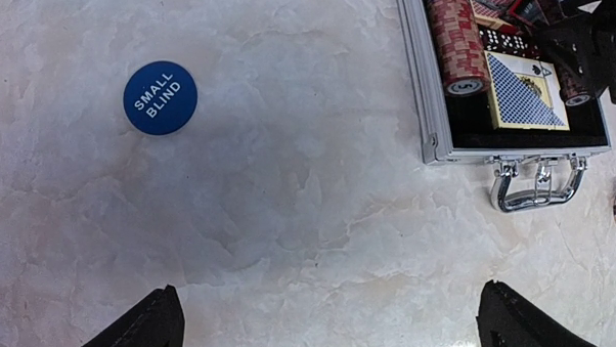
Query: tcp to the blue card deck at (x=524, y=92) along the approach axis, how far
(Unit: inches) Number only.
Result: 7.3
Query: Alignment to the blue card deck at (x=524, y=92), two components please: lateral and vertical. (Unit: inches) Number only. Positive means right and up.
Result: [6.3, 0.0]
